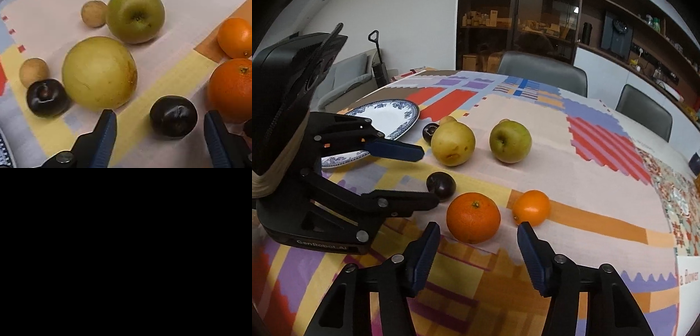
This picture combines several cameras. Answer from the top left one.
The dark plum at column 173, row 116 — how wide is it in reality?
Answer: 2.7 centimeters
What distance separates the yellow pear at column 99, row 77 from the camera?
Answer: 12.3 centimeters
